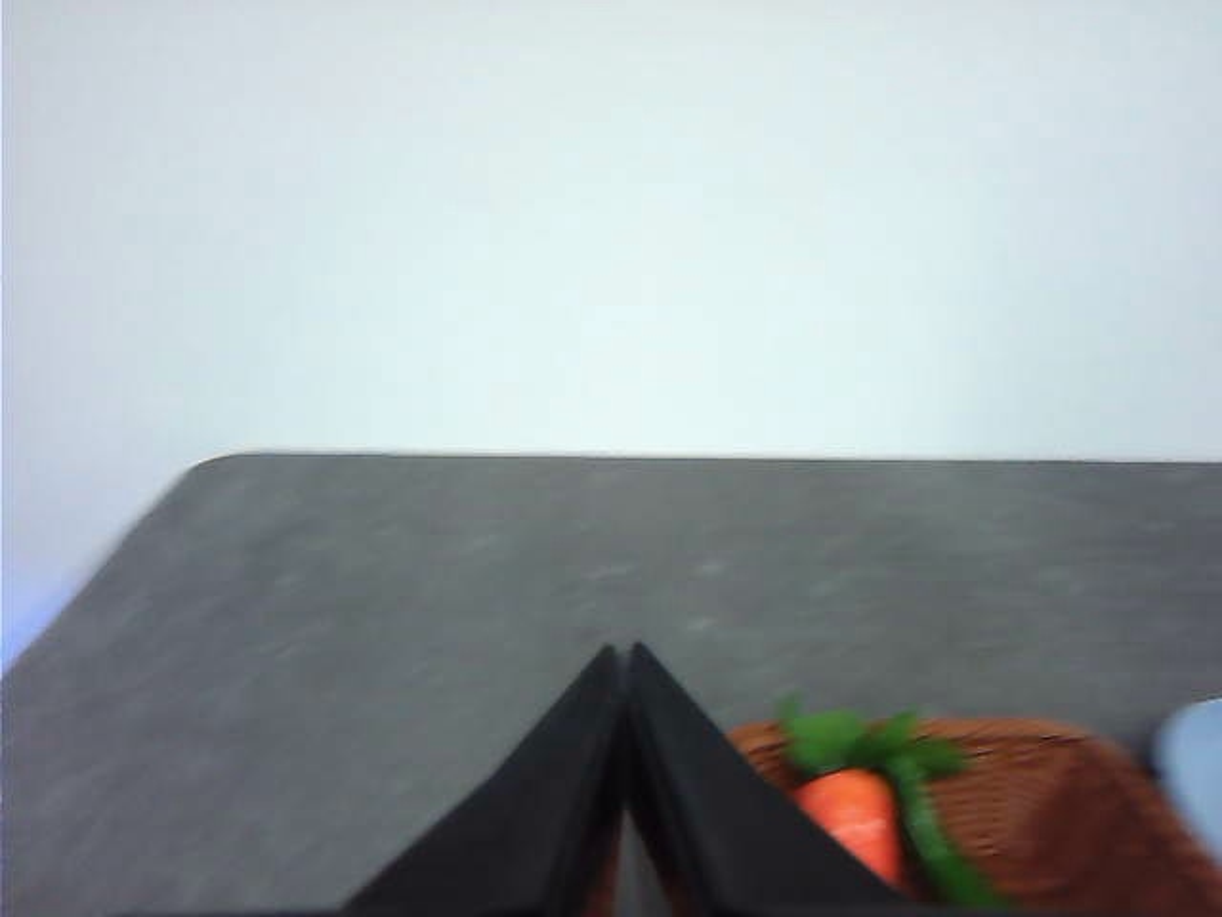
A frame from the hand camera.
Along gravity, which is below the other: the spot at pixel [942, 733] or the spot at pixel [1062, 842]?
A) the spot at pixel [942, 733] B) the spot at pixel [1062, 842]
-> B) the spot at pixel [1062, 842]
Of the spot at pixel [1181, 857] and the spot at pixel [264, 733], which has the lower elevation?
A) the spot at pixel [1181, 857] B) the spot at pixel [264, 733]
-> B) the spot at pixel [264, 733]
